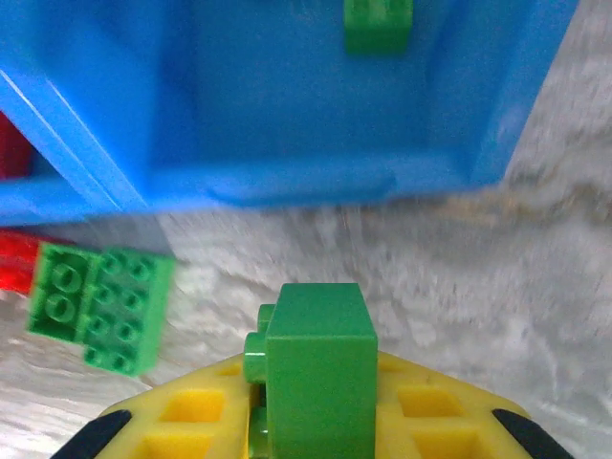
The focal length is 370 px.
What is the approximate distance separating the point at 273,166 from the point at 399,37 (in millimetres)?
98

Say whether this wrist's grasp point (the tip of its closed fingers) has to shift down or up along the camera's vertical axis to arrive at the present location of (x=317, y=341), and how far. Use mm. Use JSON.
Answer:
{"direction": "up", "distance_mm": 17}

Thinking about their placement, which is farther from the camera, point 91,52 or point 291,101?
point 291,101

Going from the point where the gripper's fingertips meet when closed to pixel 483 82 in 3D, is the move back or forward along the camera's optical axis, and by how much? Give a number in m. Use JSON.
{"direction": "forward", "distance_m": 0.024}

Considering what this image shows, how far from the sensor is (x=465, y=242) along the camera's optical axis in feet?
0.632

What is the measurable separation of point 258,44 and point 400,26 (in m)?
0.079

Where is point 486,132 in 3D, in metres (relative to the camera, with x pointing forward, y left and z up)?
(0.119, -0.058, 0.031)

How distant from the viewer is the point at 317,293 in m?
0.086

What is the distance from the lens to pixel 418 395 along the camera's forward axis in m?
0.071

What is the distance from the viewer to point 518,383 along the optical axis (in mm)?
186

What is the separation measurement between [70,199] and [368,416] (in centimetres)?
15.4

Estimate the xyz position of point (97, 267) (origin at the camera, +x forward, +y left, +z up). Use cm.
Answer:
(19.1, 10.9, -1.9)

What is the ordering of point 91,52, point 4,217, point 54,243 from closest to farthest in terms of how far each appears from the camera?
point 91,52 < point 4,217 < point 54,243

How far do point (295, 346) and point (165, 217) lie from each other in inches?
6.75

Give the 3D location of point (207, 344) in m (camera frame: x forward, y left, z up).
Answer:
(0.206, 0.055, -0.064)

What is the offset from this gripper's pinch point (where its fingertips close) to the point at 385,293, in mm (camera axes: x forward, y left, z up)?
(103, -40, 2)

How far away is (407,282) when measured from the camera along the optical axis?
7.68 inches

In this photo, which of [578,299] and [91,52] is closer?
[91,52]

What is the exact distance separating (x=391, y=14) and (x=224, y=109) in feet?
0.323

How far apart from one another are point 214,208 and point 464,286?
0.140 meters

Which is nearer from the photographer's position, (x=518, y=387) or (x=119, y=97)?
(x=119, y=97)

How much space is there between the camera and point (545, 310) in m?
0.186

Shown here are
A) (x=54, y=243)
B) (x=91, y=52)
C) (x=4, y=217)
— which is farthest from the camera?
(x=54, y=243)

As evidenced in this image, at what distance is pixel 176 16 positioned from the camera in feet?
0.626

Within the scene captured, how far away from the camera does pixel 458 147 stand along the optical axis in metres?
0.141

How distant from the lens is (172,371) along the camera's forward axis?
208 mm

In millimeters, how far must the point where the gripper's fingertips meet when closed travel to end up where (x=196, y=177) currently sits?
94
